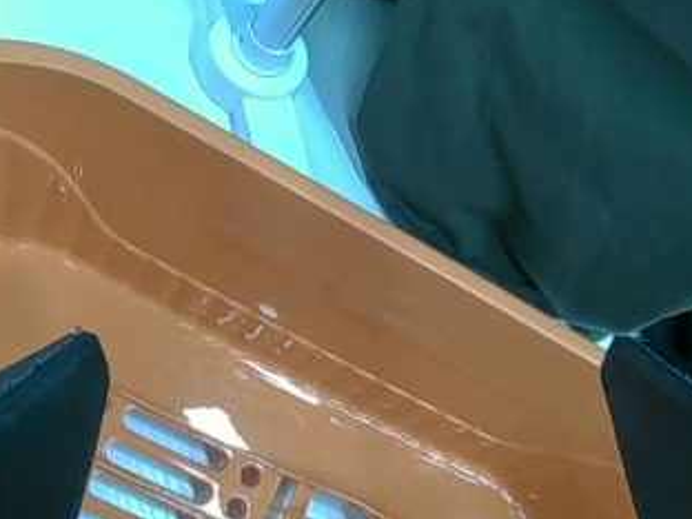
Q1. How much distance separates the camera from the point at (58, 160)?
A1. approx. 312 millimeters

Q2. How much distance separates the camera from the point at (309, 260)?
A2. approx. 324 millimeters

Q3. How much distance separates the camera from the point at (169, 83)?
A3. approx. 467 millimeters

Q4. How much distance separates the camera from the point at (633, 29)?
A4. approx. 341 millimeters

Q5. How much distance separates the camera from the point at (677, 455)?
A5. approx. 117 millimeters

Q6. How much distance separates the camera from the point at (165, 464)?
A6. approx. 397 millimeters

